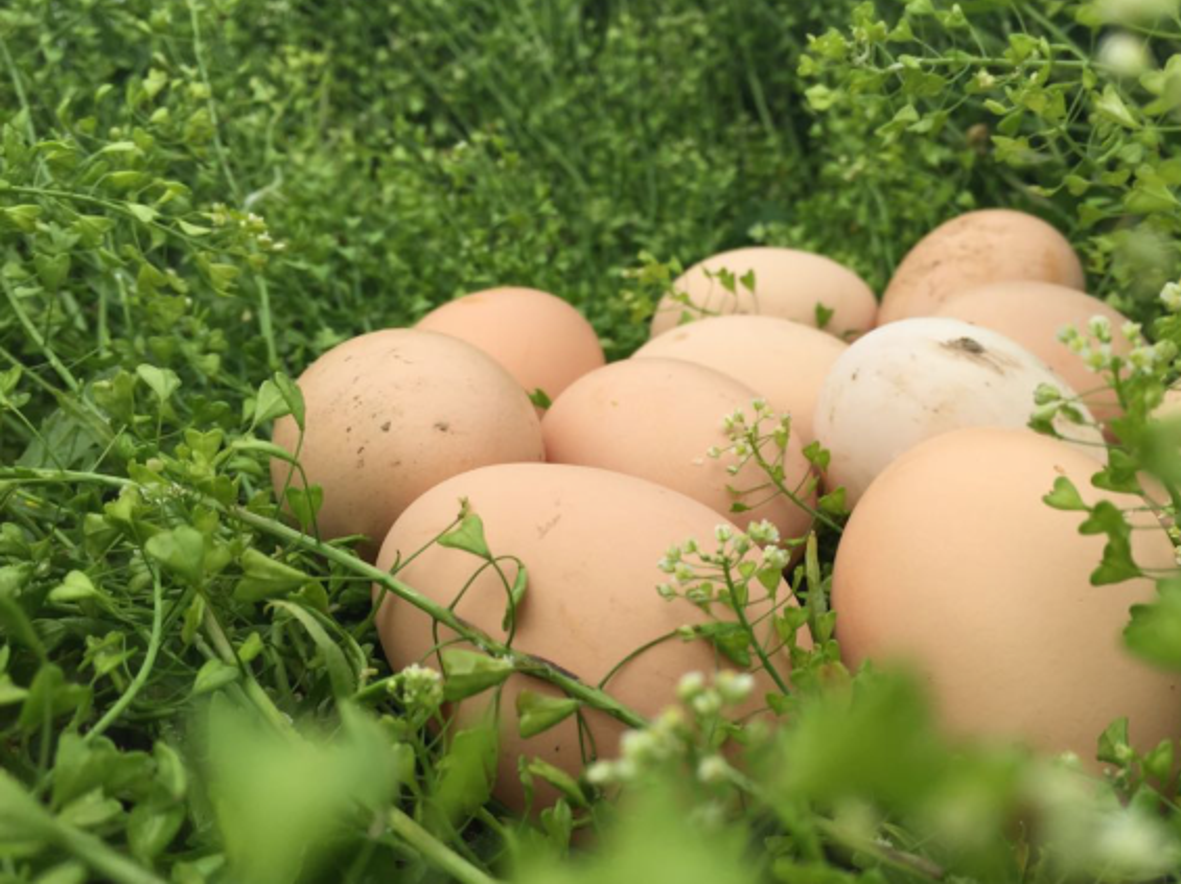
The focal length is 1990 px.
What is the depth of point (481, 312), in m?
0.391
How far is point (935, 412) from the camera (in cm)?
33.2
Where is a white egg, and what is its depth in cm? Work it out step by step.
Location: (927, 393)
Edges: (816, 419), (1048, 368)
Apparent span = sqrt((1048 - 816)^2 + (419 - 368)^2) = 238 px
Physical span: about 4.0 cm
Distance from the camera = focal length * physical span / apparent span = 1990 * 4.0 / 238 = 33.4 cm
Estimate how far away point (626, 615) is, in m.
0.279
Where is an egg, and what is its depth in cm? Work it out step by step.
Location: (561, 598)
Edges: (389, 536), (782, 673)
Apparent span = sqrt((782 - 389)^2 + (673 - 536)^2) = 416 px
Physical span: about 6.0 cm
Distance from the camera = focal length * physical span / apparent span = 1990 * 6.0 / 416 = 28.7 cm
